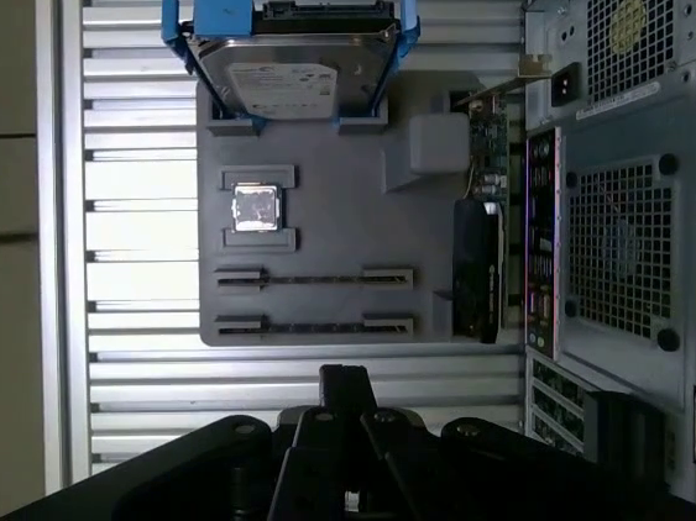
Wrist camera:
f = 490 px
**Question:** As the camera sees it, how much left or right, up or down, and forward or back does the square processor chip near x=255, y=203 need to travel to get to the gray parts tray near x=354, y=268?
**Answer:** Right: 7.3 centimeters, down: 4.9 centimeters, forward: 1.2 centimeters

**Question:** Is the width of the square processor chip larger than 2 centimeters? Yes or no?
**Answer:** Yes

